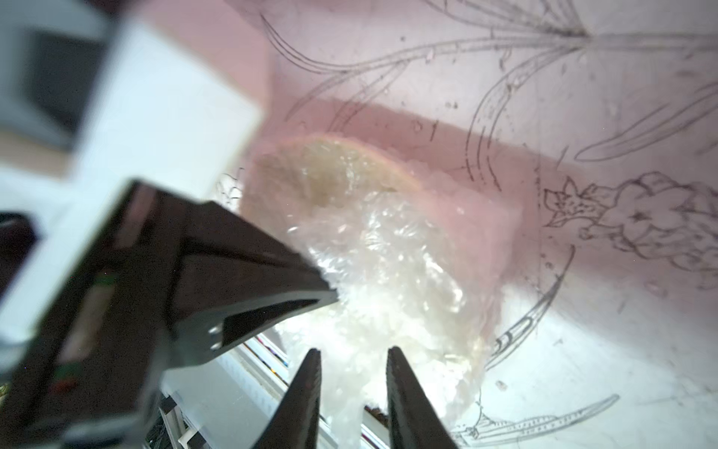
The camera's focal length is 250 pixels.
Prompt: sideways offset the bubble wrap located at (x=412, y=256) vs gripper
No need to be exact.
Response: About 1 inch to the right, I think.

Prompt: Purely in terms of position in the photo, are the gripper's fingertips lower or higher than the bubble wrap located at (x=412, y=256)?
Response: The gripper's fingertips are lower in the photo.

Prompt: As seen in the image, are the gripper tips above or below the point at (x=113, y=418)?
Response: In the image, the gripper tips are above the point at (x=113, y=418).

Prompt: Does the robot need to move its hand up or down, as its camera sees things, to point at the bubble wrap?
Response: Should be up.

